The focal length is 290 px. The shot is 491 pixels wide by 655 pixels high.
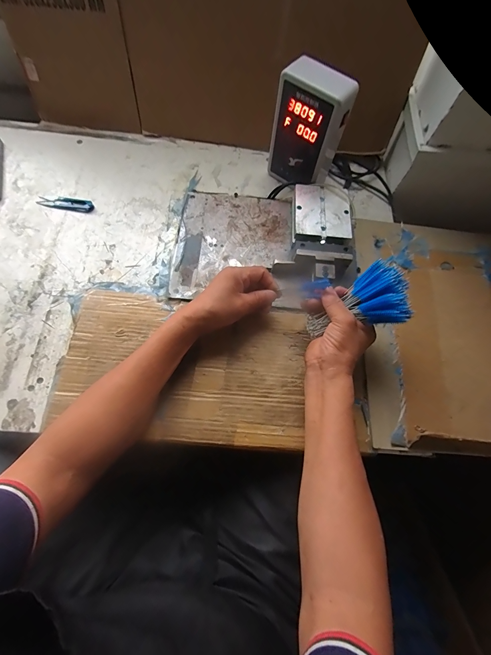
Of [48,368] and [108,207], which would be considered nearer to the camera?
[48,368]

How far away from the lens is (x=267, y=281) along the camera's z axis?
1.395ft

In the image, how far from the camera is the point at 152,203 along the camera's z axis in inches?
21.72

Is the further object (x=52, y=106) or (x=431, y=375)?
(x=52, y=106)

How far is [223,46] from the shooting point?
0.514m

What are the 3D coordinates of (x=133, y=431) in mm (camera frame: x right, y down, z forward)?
(-144, 133, 370)

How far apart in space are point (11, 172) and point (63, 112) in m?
0.182

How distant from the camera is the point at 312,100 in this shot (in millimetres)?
436

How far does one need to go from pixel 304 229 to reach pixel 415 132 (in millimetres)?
267

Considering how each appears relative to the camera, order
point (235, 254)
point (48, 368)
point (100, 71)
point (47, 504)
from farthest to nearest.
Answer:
point (100, 71) → point (235, 254) → point (48, 368) → point (47, 504)

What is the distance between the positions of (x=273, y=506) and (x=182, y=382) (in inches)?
9.41

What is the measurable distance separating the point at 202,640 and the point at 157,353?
10.91 inches

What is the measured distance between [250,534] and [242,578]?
2.19 inches

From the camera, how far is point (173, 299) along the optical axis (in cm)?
46.6

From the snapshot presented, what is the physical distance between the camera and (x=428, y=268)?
525 mm

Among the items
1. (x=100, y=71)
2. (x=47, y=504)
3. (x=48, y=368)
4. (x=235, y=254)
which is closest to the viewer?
(x=47, y=504)

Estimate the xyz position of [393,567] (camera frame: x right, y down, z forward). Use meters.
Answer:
(0.346, 0.562, 0.676)

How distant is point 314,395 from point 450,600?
0.690m

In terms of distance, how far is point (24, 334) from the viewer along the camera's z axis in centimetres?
44.2

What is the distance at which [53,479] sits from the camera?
0.309 m

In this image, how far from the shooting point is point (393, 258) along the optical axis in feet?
1.724

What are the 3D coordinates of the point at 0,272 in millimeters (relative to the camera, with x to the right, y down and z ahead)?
(-406, -91, 478)
